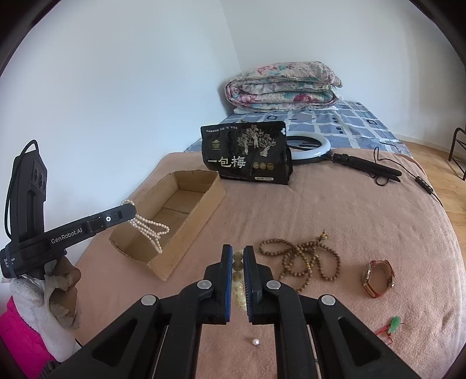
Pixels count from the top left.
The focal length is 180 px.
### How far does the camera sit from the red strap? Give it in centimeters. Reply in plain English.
I'd estimate 19.3 cm.

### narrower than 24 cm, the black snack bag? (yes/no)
Yes.

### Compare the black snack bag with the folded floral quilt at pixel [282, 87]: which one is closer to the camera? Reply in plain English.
The black snack bag, I think.

